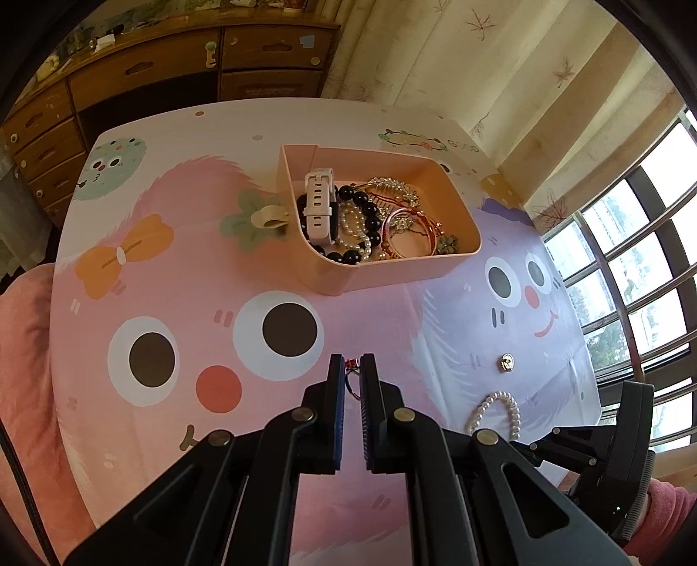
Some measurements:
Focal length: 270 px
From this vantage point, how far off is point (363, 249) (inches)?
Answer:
Approximately 8.8 inches.
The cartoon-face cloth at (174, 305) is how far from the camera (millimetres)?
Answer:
Looks like 178 millimetres.
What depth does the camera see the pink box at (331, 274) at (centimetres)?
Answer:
18.9 centimetres.
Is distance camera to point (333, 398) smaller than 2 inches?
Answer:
No
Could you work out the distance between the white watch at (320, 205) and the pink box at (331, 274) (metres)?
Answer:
The distance is about 0.051 metres.
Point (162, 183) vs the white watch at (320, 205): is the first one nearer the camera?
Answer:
No
